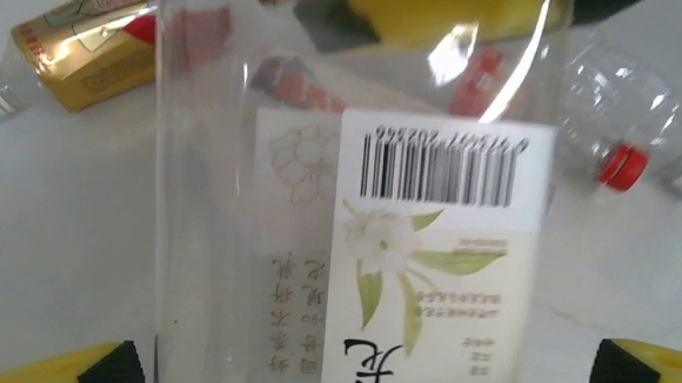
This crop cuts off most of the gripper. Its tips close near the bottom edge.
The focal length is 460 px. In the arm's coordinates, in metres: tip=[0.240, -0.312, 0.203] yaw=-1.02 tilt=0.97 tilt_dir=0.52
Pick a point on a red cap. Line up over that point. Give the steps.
Red cap: pixel (623, 165)
Going straight down, the gripper lands at: (363, 365)
Gap right in the picture ≈ 0.170 m
Gap up in the picture ≈ 0.141 m
Picture right, in the arm's axes = (cos(yaw), sin(yaw)) = (cos(-1.02), sin(-1.02)) = (0.523, -0.852)
Picture up, in the arm's axes = (-sin(yaw), cos(yaw)) = (0.852, 0.523)
Move = gap right * picture right + gap up * picture up = 0.170 * (0.523, -0.852) + 0.141 * (0.852, 0.523) = (0.209, -0.071) m
New position = tip + move = (0.240, -0.312) + (0.209, -0.071) = (0.449, -0.383) m
Length of the move = sqrt(0.209^2 + (-0.071)^2) = 0.221 m
Lined up before moving (within 0.02 m)? 0.221 >= 0.02, so no
